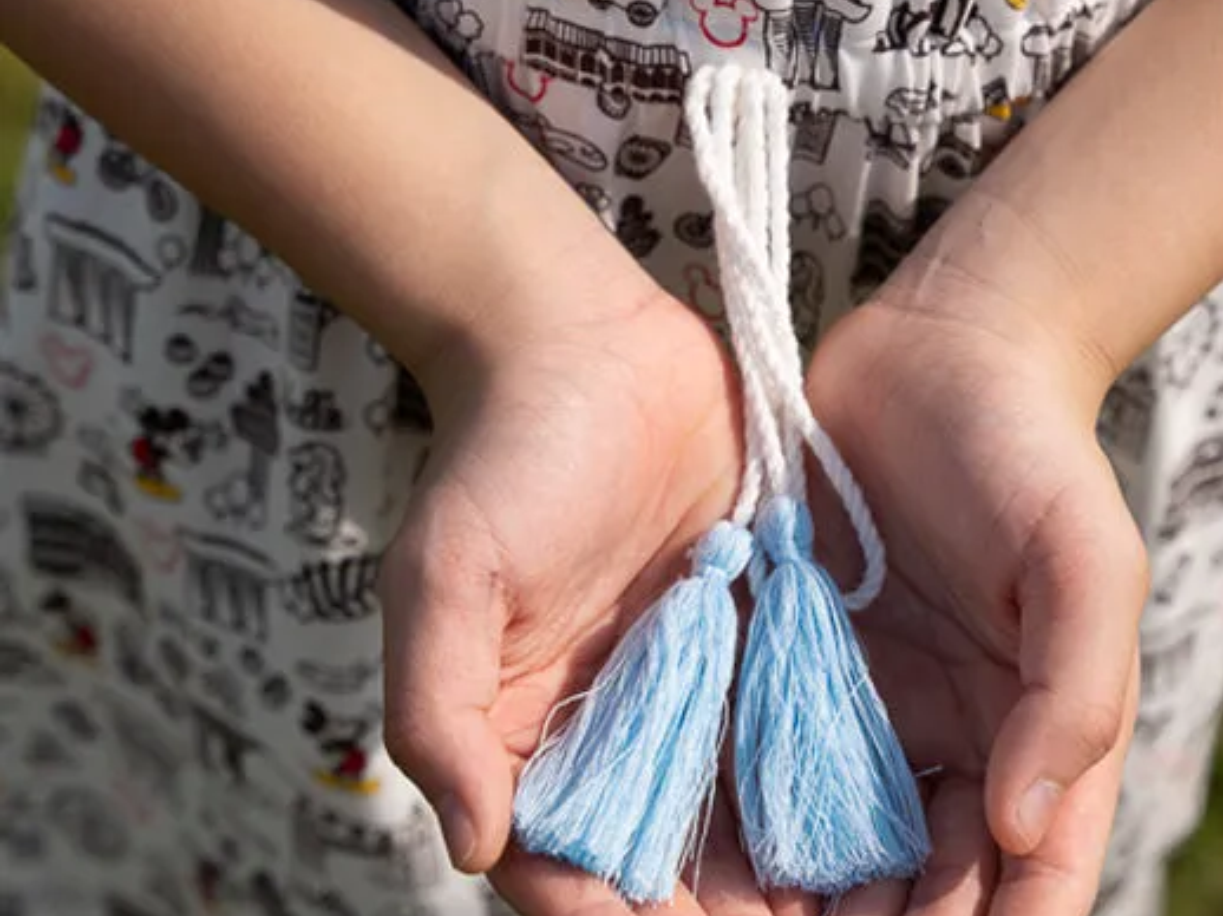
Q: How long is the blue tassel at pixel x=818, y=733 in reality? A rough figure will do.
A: 6 cm
